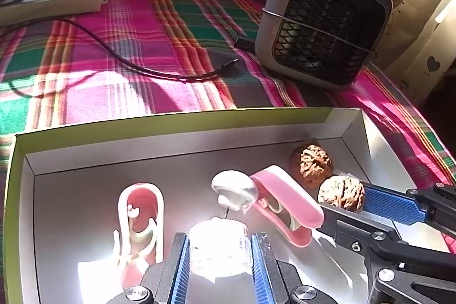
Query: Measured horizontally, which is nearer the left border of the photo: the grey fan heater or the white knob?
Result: The white knob
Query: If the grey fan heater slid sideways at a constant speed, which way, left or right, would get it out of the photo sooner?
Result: Right
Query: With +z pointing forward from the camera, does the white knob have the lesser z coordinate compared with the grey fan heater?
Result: Yes
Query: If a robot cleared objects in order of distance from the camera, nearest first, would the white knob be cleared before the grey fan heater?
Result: Yes
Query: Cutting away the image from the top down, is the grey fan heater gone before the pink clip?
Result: Yes
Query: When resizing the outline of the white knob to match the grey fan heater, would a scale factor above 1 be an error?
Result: No
